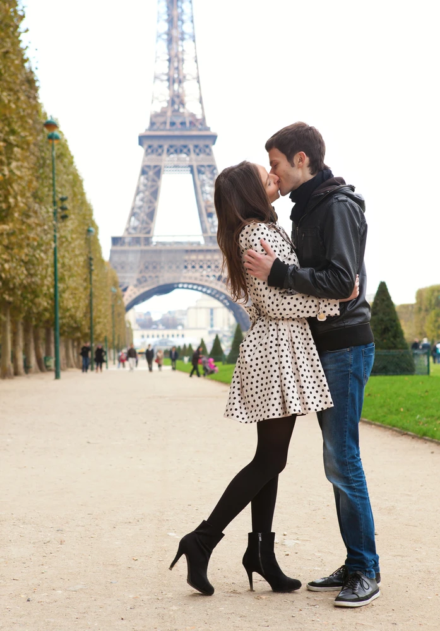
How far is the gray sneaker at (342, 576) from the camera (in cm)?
349.8
